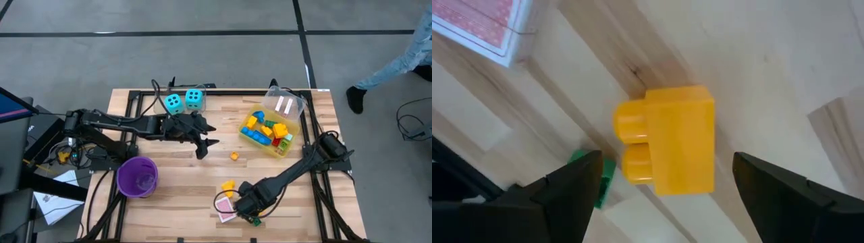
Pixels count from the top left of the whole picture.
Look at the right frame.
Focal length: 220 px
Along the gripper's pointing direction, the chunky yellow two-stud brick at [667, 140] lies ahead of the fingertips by 1.9 cm.
